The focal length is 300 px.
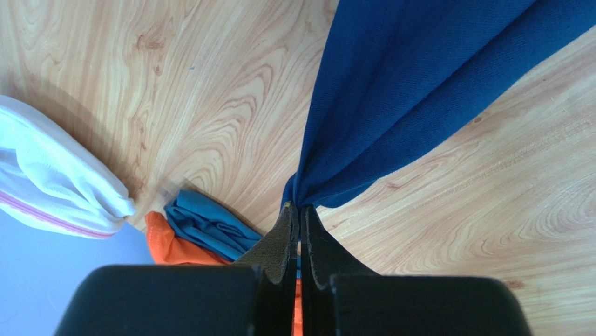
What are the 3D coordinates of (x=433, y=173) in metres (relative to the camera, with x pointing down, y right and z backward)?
(0.002, 0.093, -0.213)

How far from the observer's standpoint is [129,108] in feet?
0.89

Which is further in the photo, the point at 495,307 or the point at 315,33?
the point at 315,33

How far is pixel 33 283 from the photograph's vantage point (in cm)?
38.3

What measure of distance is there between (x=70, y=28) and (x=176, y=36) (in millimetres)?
101

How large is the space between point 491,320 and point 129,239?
1.732 feet

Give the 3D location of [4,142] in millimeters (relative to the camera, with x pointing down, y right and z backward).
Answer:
(-29, -304, -306)

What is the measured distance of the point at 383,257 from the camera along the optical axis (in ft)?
0.95

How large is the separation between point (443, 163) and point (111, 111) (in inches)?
11.51

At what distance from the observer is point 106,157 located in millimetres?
335

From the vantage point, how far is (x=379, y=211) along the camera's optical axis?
0.831 ft

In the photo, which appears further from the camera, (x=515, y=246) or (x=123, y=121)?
(x=123, y=121)

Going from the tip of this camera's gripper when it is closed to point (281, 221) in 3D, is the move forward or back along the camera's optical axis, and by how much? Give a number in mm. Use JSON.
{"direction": "back", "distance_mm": 37}

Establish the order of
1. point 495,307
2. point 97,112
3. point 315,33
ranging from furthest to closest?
1. point 97,112
2. point 315,33
3. point 495,307

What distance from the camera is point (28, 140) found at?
0.881 feet

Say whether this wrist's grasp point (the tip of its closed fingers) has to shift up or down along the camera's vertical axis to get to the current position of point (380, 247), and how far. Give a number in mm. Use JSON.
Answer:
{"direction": "down", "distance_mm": 52}

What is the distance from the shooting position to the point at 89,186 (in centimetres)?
30.9

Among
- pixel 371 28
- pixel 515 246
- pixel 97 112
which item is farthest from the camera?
pixel 97 112

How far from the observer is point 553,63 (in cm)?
15.0

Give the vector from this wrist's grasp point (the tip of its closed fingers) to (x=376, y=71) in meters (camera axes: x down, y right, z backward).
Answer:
(-0.073, 0.041, -0.015)

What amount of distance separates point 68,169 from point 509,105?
0.37 metres

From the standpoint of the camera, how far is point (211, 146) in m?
0.27

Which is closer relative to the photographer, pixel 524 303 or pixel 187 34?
pixel 187 34

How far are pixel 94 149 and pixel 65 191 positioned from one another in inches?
2.06

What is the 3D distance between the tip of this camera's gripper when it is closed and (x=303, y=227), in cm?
4.4

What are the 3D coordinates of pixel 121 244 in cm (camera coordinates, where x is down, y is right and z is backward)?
(11.1, -27.4, -45.6)

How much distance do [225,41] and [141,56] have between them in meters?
0.08
